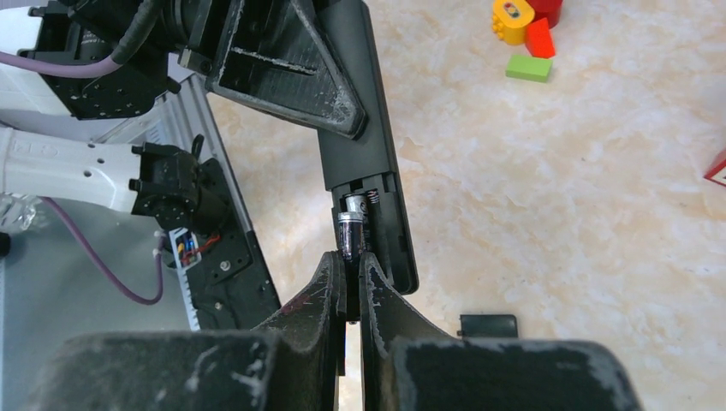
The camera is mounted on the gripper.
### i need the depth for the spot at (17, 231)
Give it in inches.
27.1

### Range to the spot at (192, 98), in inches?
26.2

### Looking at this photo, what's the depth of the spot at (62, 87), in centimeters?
26.2

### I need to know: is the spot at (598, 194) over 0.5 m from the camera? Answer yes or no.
no

